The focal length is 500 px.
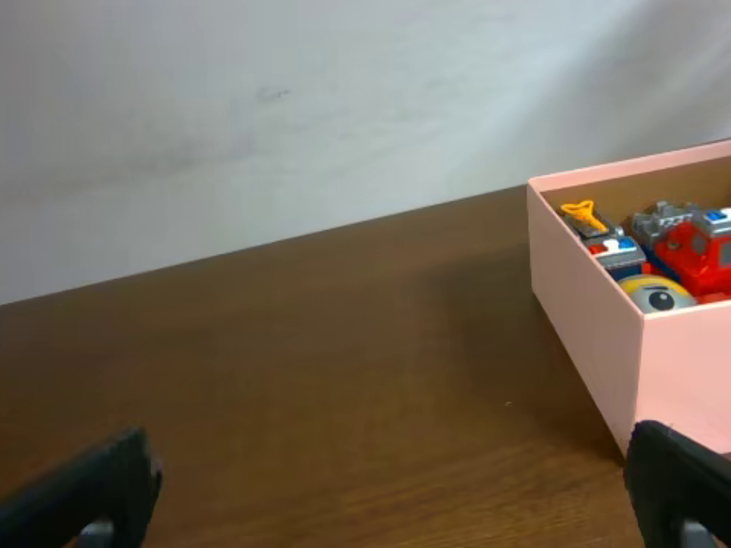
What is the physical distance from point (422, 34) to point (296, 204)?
248 mm

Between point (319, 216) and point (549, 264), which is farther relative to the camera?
point (319, 216)

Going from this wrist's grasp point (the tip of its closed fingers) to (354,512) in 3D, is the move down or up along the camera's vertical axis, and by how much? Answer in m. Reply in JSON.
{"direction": "down", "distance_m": 0.102}

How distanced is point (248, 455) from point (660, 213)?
0.350m

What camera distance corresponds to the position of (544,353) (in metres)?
0.354

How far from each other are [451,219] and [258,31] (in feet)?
0.976

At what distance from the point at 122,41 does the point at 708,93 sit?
68.9cm

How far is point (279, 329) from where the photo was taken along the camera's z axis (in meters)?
0.465

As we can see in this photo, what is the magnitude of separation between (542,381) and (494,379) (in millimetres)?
33

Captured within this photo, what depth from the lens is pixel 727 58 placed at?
0.571 m

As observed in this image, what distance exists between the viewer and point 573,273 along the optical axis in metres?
0.306

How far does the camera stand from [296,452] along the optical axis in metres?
0.330

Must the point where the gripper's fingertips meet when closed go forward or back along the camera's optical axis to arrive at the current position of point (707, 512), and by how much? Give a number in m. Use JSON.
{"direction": "back", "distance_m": 0.026}

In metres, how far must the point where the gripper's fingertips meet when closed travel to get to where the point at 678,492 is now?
0.049

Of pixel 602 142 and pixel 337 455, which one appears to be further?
pixel 602 142

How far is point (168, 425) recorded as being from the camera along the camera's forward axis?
1.261ft

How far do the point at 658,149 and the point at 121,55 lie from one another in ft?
2.142

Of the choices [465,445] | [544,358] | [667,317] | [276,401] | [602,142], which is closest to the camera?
[667,317]

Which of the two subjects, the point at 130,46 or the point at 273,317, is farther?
the point at 130,46

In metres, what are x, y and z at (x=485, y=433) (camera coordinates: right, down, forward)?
(0.075, 0.100, 0.306)

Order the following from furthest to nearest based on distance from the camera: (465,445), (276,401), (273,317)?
(273,317) → (276,401) → (465,445)

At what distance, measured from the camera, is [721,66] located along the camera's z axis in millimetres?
574

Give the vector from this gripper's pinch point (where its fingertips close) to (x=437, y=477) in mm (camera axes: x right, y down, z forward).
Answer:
(38, 85, 192)

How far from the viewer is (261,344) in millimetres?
450

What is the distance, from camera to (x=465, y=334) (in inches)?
15.56

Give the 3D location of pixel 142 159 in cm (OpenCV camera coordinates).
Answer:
(-25.9, -13.4, 59.2)

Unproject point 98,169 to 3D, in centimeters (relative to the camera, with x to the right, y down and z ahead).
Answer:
(-31.1, -12.2, 59.5)
